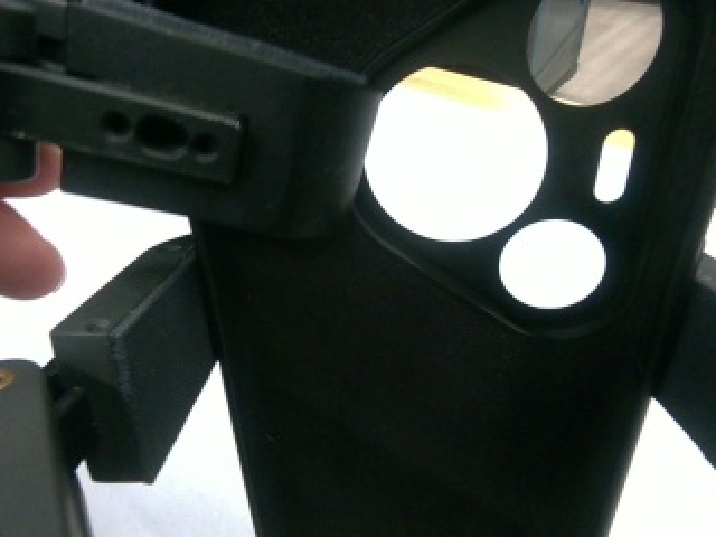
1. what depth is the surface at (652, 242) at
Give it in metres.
0.067
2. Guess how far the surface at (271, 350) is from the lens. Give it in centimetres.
8.3
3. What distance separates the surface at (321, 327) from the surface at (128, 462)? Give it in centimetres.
3.3
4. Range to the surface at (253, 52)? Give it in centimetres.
6.2
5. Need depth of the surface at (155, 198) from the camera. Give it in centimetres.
6.5
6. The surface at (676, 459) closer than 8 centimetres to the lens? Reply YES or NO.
NO
